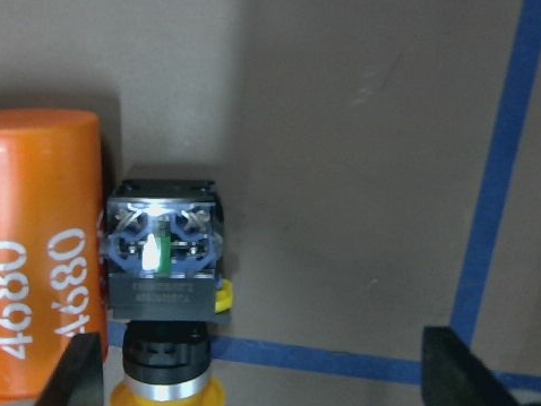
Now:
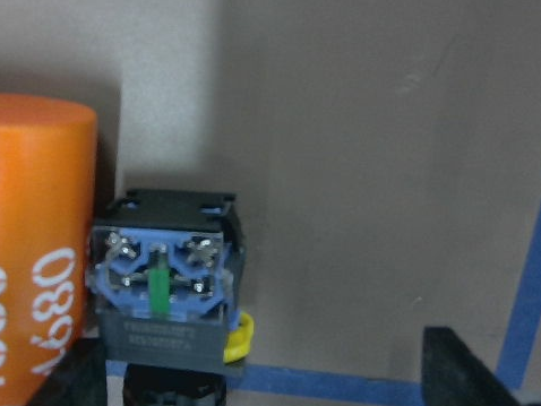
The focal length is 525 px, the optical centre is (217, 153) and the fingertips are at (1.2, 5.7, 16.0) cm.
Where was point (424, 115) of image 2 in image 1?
[375, 123]
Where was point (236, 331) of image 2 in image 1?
[221, 289]
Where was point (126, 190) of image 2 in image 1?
[126, 180]
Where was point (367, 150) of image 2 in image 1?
[328, 152]
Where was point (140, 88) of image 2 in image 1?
[136, 99]
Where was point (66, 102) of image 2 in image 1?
[74, 110]
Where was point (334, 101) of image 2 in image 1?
[299, 110]
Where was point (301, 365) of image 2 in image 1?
[274, 339]
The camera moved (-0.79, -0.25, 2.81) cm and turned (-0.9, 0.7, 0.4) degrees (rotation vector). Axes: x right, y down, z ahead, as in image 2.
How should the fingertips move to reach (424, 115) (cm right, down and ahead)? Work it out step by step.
Match in image 1: (375, 123)
Lens distortion: small
Corrected for the turn = (375, 123) rotated by (0.9, -0.7, -0.4) degrees = (368, 114)
Disparity in x = 368 - 424 = -56 px
Pixels from centre = 368 - 217 = 151 px
Depth = (focal length · move right - pixels from centre · move ahead) / disparity = (525 · (-0.79) - 151 · 2.81) / (-56) = (-414.75 - 424.31) / (-56) = -839.06 / (-56) = 15.0 cm
Right of the camera = (x - centre x) · depth / focal length = (424 - 217) · 15.0 / 525 = 5.9 cm
Down from the camera = (y - centre y) · depth / focal length = (115 - 153) · 15.0 / 525 = -1.1 cm
Offset = (right, down, depth) - fingertips = (5.9, -1.1, 15.0) - (1.2, 5.7, 16.0) = (4.7, -6.8, -1.0) cm
Would the fingertips close on that exact spot? no
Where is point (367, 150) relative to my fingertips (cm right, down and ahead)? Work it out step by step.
Match in image 1: (328, 152)
Lens distortion: small
Corrected for the turn = (328, 152) rotated by (0.9, -0.7, -0.4) degrees = (321, 143)
Disparity in x = 321 - 367 = -46 px
Pixels from centre = 321 - 217 = 104 px
Depth = (focal length · move right - pixels from centre · move ahead) / disparity = (525 · (-0.79) - 104 · 2.81) / (-46) = (-414.75 - 292.24) / (-46) = -706.99 / (-46) = 15.4 cm
Right of the camera = (x - centre x) · depth / focal length = (367 - 217) · 15.4 / 525 = 4.4 cm
Down from the camera = (y - centre y) · depth / focal length = (150 - 153) · 15.4 / 525 = -0.1 cm
Offset = (right, down, depth) - fingertips = (4.4, -0.1, 15.4) - (1.2, 5.7, 16.0) = (3.2, -5.8, -0.6) cm
Would the fingertips close on that exact spot? no
